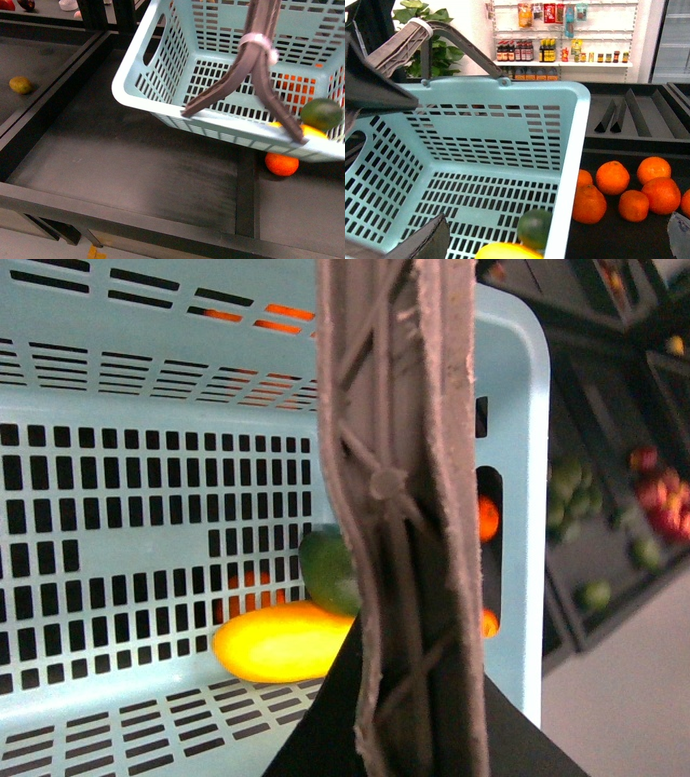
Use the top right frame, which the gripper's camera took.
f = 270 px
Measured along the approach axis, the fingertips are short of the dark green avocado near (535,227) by 23.0 cm.
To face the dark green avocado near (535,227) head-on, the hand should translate 0.3 cm to the left and 22.6 cm down.
